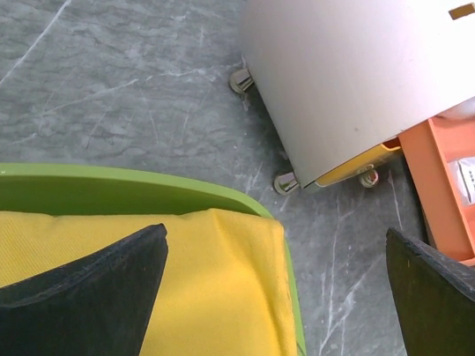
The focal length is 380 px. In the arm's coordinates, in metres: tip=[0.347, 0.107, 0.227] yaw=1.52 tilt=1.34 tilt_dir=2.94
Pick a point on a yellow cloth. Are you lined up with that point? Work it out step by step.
Yellow cloth: at (219, 344)
Where the gripper would land if it went straight down: (175, 282)
Error right in the image ~ 0.035 m
Error up in the image ~ -0.038 m
Image right, in the arm's axes = (cos(yaw), sin(yaw)) = (cos(1.52), sin(1.52)) = (0.051, 0.999)
Image up, in the arm's axes = (-sin(yaw), cos(yaw)) = (-0.999, 0.051)
Move = error right * image right + error up * image up = 0.035 * (0.051, 0.999) + (-0.038) * (-0.999, 0.051) = (0.040, 0.033) m
Goal = tip + move = (0.347, 0.107) + (0.040, 0.033) = (0.387, 0.140) m
Distance to move = sqrt(0.040**2 + 0.033**2) = 0.052 m
Lined up (within 0.02 m)? 0.052 >= 0.02, so no
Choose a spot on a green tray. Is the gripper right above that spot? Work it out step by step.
Green tray: at (58, 189)
Where the gripper would land if it went straight down: (175, 282)
Error right in the image ~ -0.081 m
Error up in the image ~ 0.051 m
Image right, in the arm's axes = (cos(yaw), sin(yaw)) = (cos(1.52), sin(1.52)) = (0.051, 0.999)
Image up, in the arm's axes = (-sin(yaw), cos(yaw)) = (-0.999, 0.051)
Move = error right * image right + error up * image up = -0.081 * (0.051, 0.999) + 0.051 * (-0.999, 0.051) = (-0.055, -0.078) m
Goal = tip + move = (0.347, 0.107) + (-0.055, -0.078) = (0.292, 0.029) m
Distance to move = sqrt((-0.055)**2 + (-0.078)**2) = 0.095 m
Lined up (within 0.02 m)? 0.095 >= 0.02, so no
